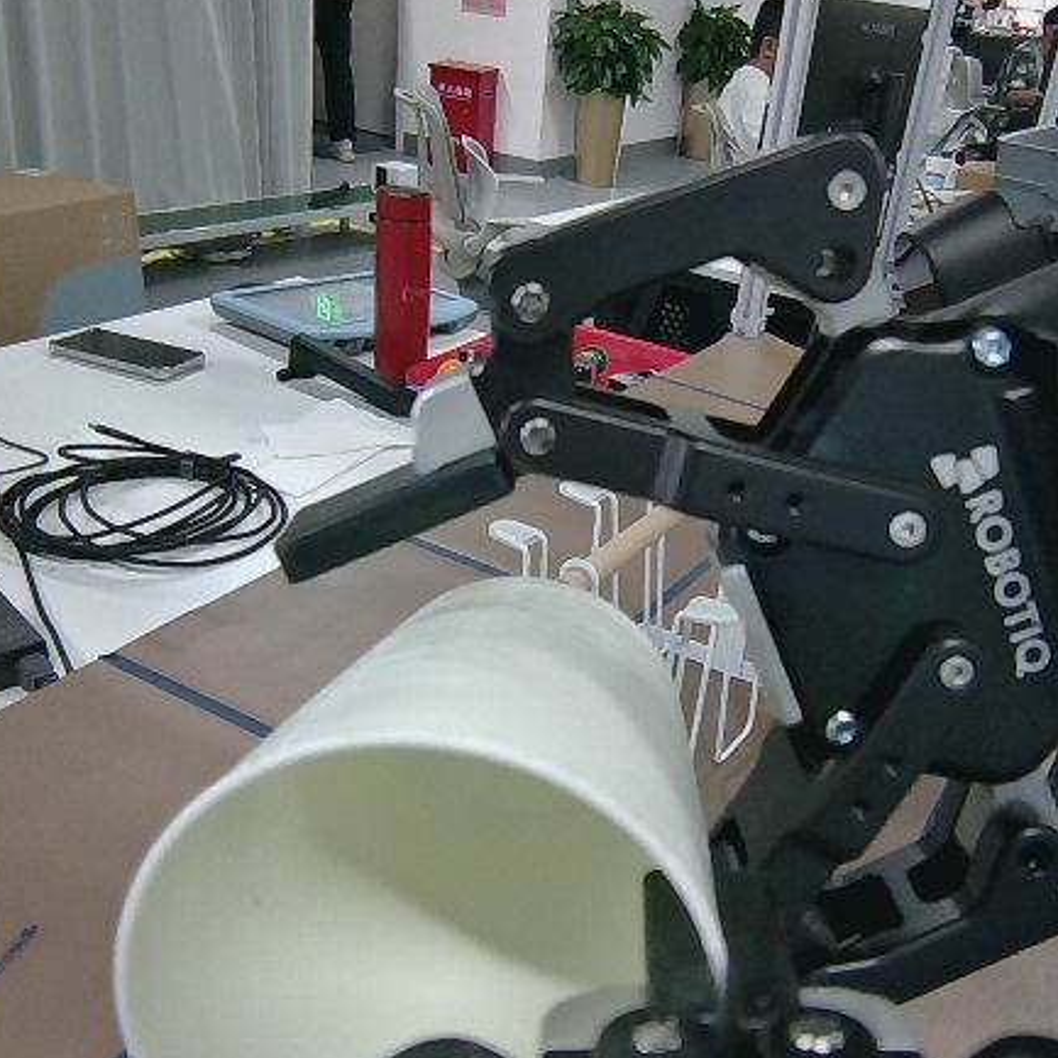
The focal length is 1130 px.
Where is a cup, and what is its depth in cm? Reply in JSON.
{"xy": [416, 871], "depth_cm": 20.8}
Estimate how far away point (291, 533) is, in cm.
17.1
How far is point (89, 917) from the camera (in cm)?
51.8
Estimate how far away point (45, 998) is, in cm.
47.8
